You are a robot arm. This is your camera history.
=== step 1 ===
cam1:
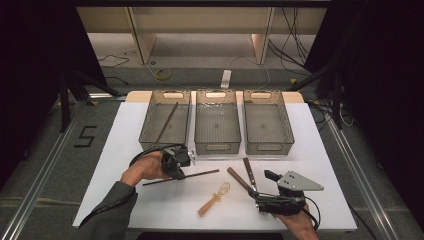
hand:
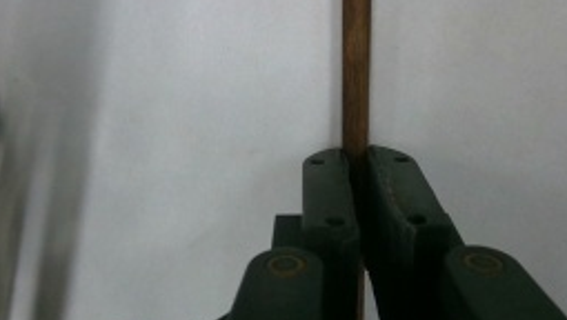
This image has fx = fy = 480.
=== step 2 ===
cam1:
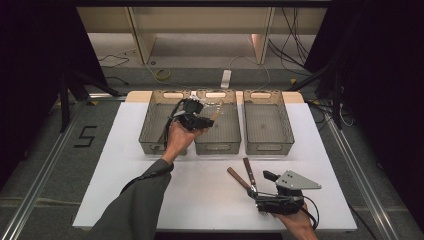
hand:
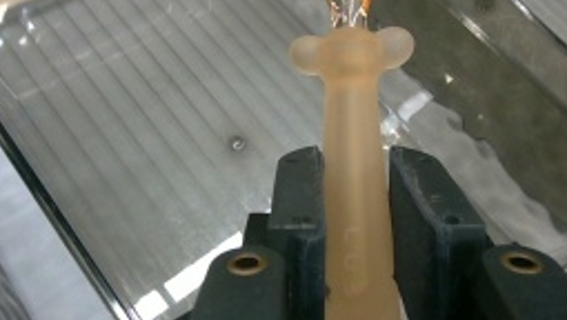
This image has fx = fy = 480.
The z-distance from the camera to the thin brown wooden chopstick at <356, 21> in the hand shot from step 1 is 10 centimetres.
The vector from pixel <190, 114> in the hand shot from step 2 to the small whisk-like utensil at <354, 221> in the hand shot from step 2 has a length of 16 centimetres.
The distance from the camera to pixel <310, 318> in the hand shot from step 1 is 6 centimetres.
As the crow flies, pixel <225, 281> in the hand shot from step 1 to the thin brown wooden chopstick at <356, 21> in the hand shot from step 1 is 7 centimetres.
